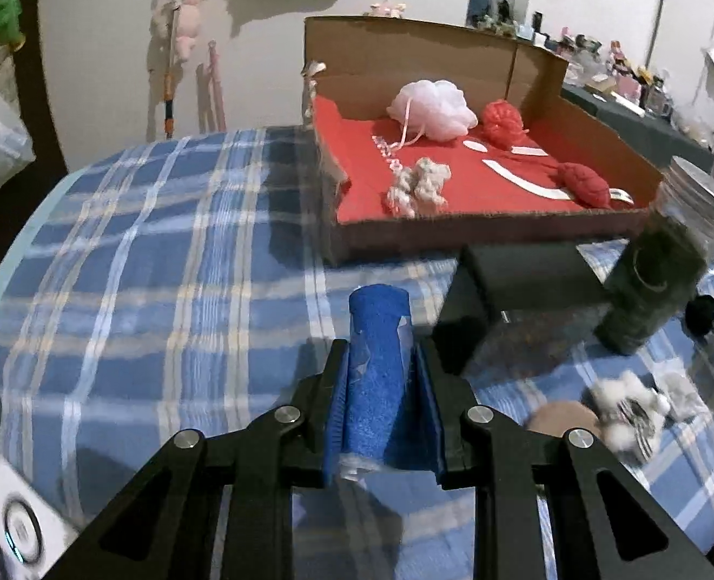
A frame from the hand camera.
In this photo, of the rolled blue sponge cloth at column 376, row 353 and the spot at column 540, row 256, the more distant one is the spot at column 540, row 256.
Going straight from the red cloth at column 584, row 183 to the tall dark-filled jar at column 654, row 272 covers 19.4 cm.
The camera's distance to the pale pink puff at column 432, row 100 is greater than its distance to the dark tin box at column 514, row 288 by 17.7 cm.
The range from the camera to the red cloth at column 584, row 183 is 28.0 cm.
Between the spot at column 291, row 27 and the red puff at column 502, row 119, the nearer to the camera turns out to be the red puff at column 502, row 119.
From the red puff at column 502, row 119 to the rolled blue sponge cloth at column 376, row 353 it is 37.3 cm.
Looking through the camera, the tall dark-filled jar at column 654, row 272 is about 13.3 cm away.
